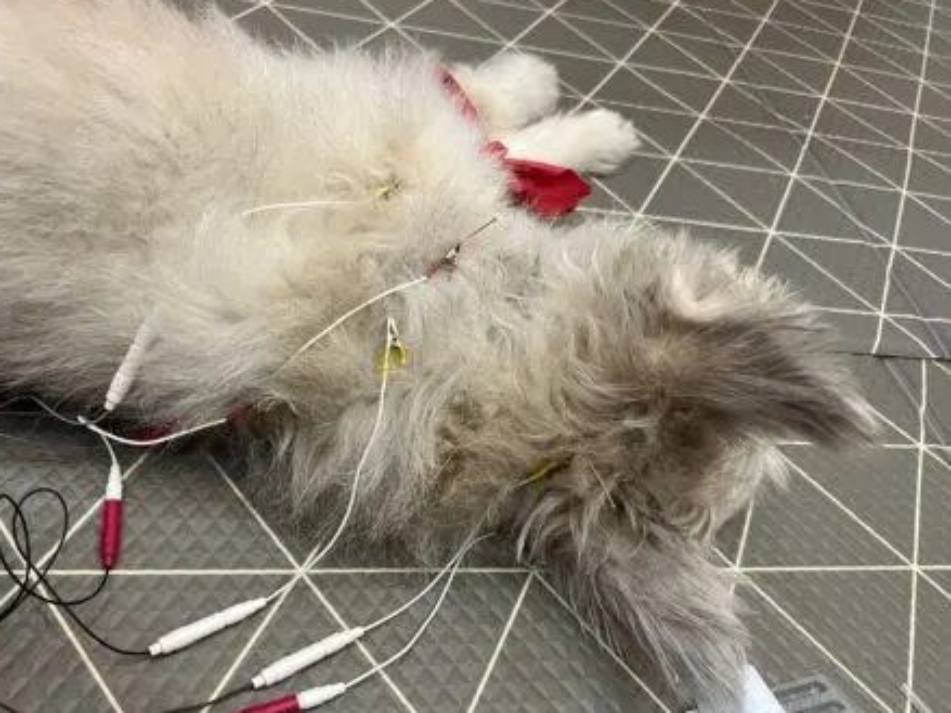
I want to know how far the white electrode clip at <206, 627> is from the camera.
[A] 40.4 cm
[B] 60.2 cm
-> A
